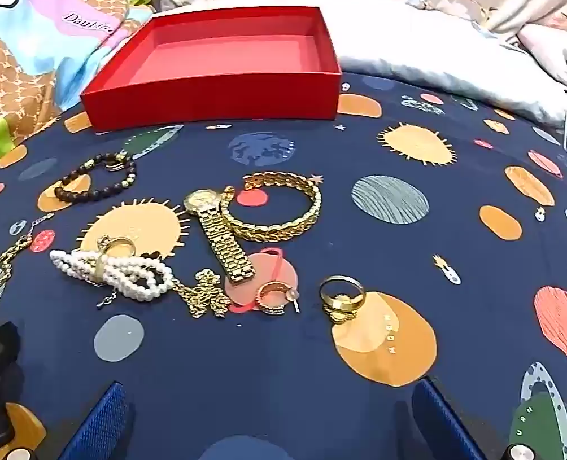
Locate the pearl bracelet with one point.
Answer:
(112, 270)

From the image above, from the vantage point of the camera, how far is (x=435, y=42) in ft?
2.169

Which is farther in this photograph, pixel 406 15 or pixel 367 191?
pixel 406 15

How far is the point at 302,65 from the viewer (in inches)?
15.28

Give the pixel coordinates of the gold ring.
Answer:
(341, 298)

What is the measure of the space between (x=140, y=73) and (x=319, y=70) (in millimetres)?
222

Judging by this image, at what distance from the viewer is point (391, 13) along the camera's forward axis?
35.25 inches

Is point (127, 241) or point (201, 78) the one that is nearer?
point (127, 241)

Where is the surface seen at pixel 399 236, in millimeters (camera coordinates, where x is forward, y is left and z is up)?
(191, -65, -3)

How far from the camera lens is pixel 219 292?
158mm

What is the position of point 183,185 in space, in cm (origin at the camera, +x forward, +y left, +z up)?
(22.6, 6.6, 3.1)

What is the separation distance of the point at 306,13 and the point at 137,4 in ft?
2.366

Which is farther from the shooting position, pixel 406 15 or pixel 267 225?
pixel 406 15

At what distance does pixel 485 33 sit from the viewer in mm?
914

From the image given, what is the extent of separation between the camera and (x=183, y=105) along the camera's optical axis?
0.293m

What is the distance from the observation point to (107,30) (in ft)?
1.666

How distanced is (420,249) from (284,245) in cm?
7.5

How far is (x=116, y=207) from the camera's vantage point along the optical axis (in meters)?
0.209

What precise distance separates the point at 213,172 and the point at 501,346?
204 millimetres
